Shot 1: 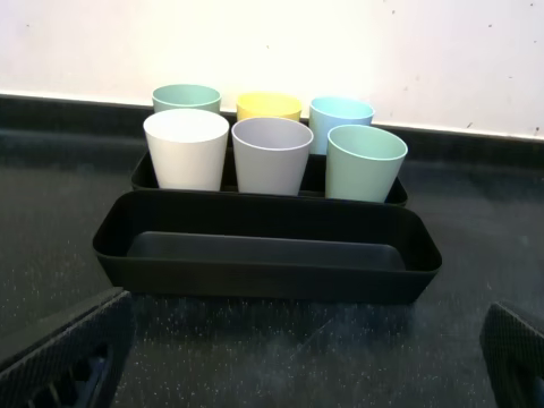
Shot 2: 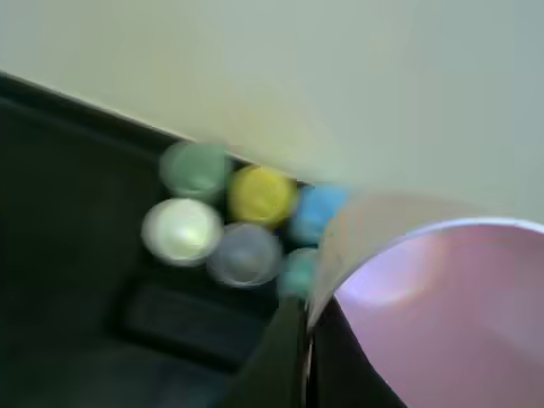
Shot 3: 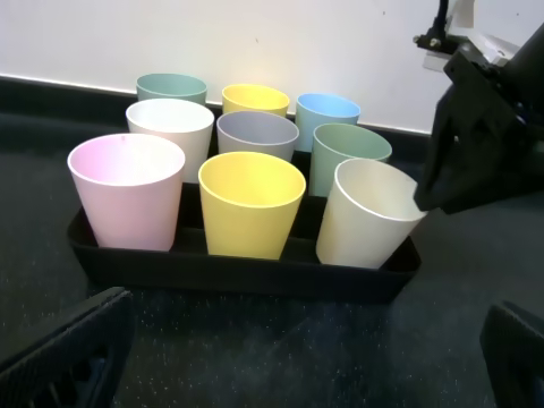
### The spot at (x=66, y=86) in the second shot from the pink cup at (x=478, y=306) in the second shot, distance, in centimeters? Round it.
55 cm

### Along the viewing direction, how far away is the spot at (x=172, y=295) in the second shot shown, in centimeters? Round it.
48 cm

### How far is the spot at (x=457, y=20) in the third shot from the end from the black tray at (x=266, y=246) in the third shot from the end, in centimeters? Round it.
35 cm

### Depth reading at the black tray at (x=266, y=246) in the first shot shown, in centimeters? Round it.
35 cm

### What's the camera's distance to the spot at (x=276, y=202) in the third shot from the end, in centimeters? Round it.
34 cm

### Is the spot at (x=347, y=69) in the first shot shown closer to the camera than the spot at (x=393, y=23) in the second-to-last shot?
no

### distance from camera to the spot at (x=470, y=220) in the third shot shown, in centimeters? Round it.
44 cm

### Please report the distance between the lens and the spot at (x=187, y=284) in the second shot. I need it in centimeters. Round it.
49 cm

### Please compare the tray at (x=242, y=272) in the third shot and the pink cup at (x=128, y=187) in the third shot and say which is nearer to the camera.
the pink cup

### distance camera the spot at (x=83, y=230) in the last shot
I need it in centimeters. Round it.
28 cm

